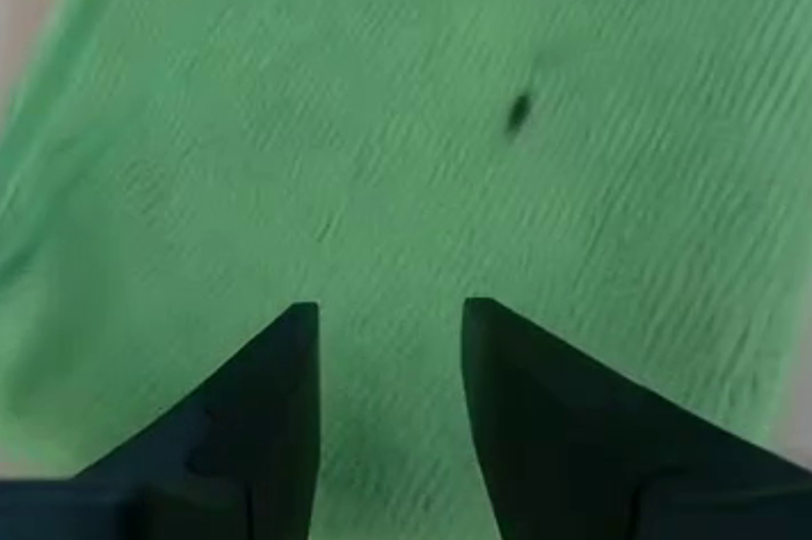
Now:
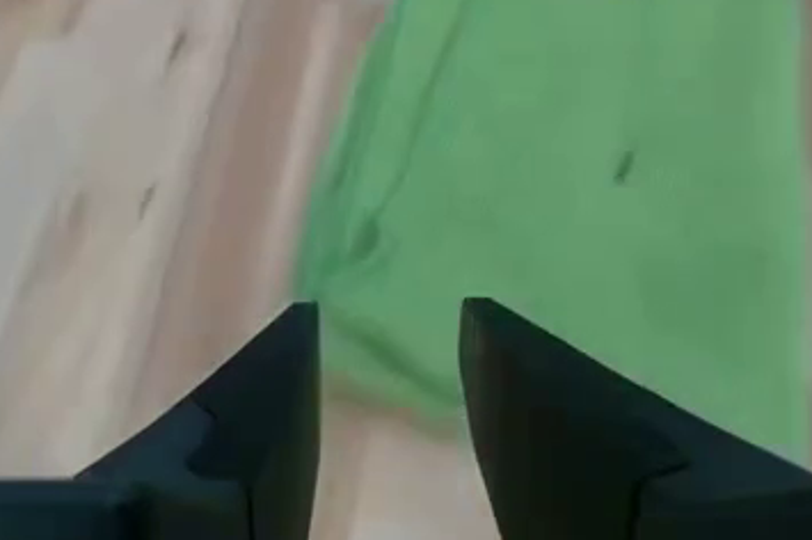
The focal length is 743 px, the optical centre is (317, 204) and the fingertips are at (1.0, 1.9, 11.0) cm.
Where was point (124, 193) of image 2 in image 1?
out of view
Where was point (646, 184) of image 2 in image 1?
[559, 130]
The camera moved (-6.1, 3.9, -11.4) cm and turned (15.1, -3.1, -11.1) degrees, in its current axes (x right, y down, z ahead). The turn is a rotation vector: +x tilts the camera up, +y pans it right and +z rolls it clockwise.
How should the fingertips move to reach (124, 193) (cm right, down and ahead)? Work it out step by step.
Same point in image 1: out of view, so can't triangulate
Depth ≈ 28.2 cm
Right of the camera = (x − centre x) × depth ÷ focal length = (124 − 317) × 28.2 ÷ 743 = -7.3 cm
Down from the camera = (y − centre y) × depth ÷ focal length = (193 − 204) × 28.2 ÷ 743 = -0.4 cm
From the fingertips = (right, down, depth) − fingertips = (-7.3, -0.4, 28.2) − (1.0, 1.9, 11.0) = (-8.3, -2.3, 17.2) cm
Is that point where the fingertips would close? no
